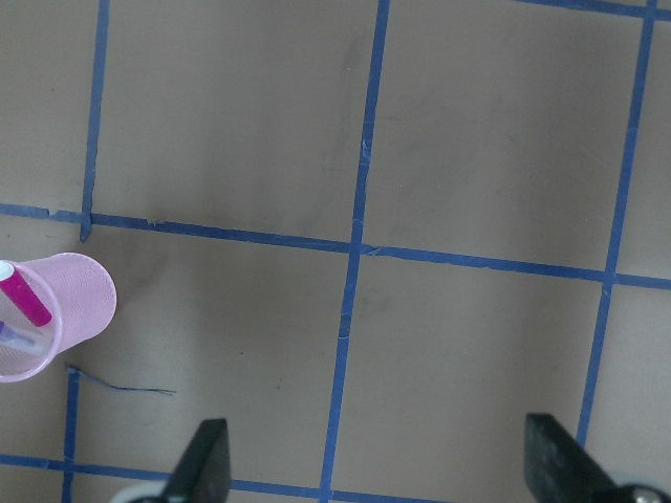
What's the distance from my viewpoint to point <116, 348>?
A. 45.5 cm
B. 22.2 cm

A. 45.5 cm

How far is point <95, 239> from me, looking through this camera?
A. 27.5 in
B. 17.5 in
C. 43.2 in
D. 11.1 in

B. 17.5 in

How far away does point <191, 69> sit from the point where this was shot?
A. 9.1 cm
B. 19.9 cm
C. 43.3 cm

C. 43.3 cm

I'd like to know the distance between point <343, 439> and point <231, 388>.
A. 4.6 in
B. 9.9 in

A. 4.6 in

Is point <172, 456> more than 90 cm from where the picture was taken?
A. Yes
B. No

B. No

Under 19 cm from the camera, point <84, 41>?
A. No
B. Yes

A. No

